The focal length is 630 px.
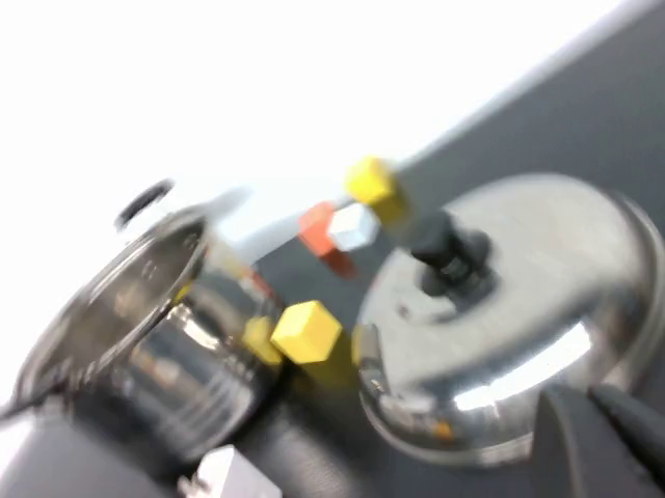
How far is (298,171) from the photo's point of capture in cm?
73.3

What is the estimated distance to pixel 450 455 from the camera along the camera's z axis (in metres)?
0.38

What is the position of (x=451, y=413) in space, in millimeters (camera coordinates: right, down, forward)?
(71, 89, 370)

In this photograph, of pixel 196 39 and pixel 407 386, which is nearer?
pixel 407 386

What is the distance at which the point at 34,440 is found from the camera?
29.75 inches

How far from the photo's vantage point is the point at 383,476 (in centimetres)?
39.8

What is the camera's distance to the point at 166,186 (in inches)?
28.02

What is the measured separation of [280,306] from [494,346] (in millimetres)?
277

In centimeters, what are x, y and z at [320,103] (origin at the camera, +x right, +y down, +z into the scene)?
(-1.1, -17.3, 68.2)

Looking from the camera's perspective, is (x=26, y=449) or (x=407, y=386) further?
(x=26, y=449)

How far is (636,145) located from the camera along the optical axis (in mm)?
482

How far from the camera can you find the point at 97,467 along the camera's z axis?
61.8 centimetres

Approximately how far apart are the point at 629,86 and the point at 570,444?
529 millimetres

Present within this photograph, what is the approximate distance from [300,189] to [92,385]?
0.35 m

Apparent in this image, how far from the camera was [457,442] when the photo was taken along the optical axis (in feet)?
1.23

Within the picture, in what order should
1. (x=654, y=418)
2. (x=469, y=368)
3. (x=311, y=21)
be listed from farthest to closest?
(x=311, y=21), (x=469, y=368), (x=654, y=418)

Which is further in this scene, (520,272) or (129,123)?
(129,123)

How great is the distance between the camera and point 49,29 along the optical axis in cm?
65.5

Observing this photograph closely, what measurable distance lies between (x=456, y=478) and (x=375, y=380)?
0.09 meters

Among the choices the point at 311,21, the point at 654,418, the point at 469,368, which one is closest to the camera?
the point at 654,418

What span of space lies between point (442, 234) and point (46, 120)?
0.52m

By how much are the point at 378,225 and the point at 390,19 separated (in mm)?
204

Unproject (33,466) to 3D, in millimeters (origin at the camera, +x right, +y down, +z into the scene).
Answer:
(-328, 226, 703)
